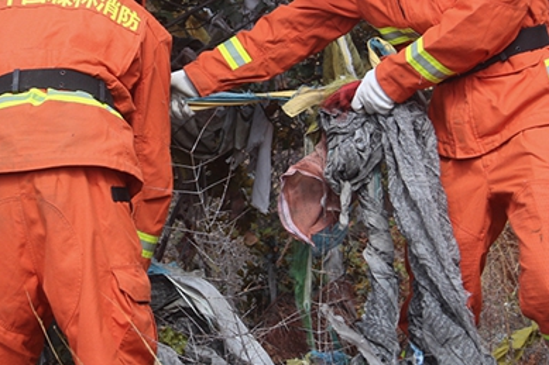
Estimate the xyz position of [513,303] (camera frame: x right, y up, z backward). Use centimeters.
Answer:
(129, -66, -531)

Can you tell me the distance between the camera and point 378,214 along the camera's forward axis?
3.63m

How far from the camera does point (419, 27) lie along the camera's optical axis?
3.58 m

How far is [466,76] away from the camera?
357 centimetres

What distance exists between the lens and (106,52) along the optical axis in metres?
3.02

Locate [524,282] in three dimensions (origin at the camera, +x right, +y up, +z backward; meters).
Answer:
(0.87, -0.35, -3.40)

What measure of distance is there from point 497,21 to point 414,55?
0.31 m

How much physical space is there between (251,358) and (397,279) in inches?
24.8

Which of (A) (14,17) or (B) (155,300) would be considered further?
(B) (155,300)

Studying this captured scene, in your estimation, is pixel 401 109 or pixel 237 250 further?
pixel 237 250

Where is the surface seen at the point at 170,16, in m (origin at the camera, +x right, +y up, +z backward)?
(-0.49, 0.78, -4.38)

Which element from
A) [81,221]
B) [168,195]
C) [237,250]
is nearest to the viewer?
[81,221]

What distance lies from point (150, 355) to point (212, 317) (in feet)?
3.13

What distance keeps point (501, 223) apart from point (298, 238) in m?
0.80

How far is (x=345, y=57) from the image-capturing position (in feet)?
14.1

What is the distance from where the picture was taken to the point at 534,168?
3.40 m

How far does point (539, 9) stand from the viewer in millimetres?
3577

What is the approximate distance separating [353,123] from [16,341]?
152 centimetres

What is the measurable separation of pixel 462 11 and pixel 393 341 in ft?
3.99

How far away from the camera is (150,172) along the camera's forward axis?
3336 millimetres

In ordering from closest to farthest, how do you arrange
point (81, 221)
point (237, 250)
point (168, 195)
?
point (81, 221)
point (168, 195)
point (237, 250)

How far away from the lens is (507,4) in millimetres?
3360

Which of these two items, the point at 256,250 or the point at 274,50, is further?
the point at 256,250
